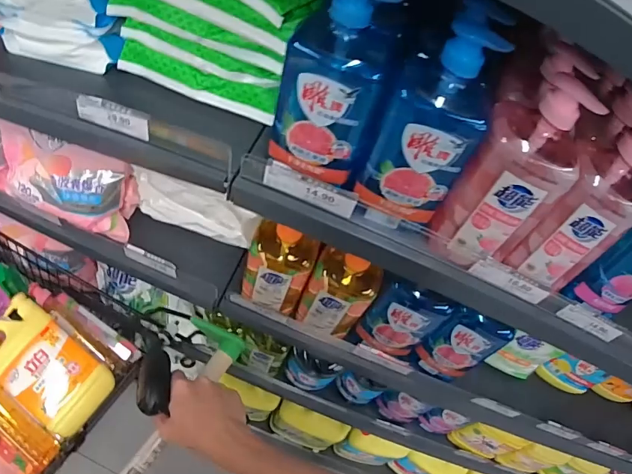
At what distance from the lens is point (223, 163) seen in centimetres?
49.5

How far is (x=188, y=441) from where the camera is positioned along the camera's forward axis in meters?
0.472

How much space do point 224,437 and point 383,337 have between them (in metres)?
0.330

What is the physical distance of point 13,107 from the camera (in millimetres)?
497

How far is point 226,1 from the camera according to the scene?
0.432m

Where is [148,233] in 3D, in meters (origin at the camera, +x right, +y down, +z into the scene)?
(-0.306, -0.007, 0.805)

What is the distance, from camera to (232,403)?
1.704 ft

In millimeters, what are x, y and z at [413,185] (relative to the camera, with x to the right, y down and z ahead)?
(95, -50, 440)

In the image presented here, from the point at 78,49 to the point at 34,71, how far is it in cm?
10.8

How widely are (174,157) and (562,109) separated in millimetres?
403

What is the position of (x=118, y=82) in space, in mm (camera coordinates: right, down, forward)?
(-258, -212, 557)

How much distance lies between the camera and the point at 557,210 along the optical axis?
41.3cm

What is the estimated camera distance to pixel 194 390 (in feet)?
1.671

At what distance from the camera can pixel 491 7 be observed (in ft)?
1.259

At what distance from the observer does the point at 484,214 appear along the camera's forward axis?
432 mm
